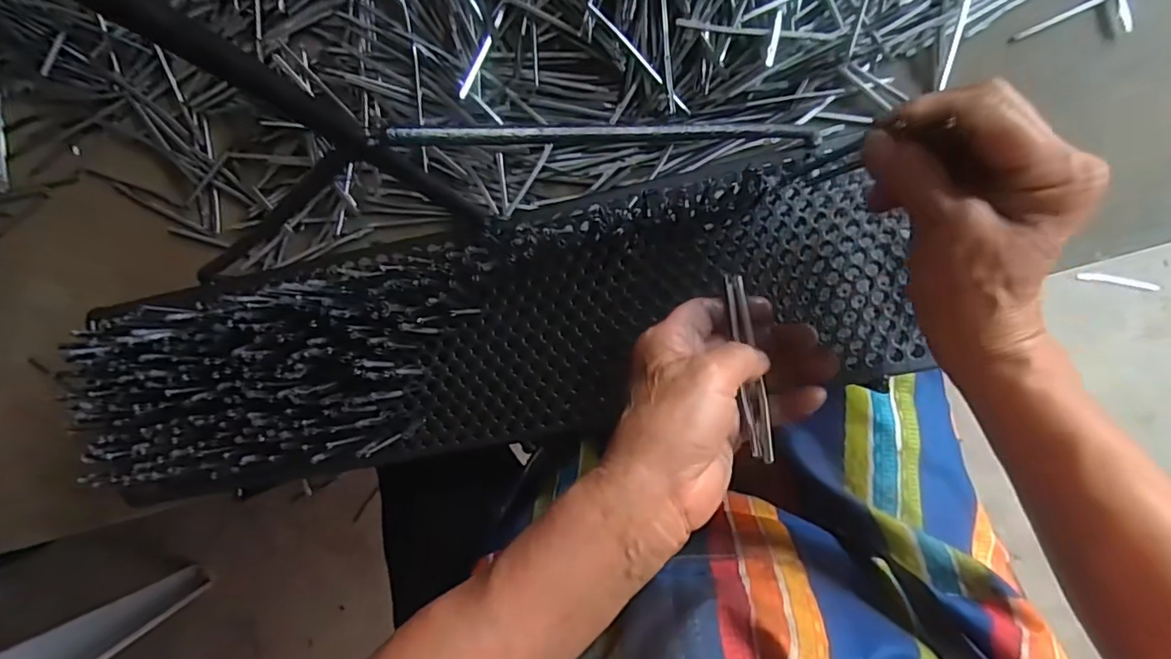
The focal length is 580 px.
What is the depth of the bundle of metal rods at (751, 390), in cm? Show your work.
Edges: (731, 274), (763, 462)
True span ≈ 10.5 cm
Apparent span = √((763 − 731)² + (462 − 274)²) = 191 px
Distance from the camera = focal length × true span / apparent span = 580 × 10.5 / 191 = 31.9 cm
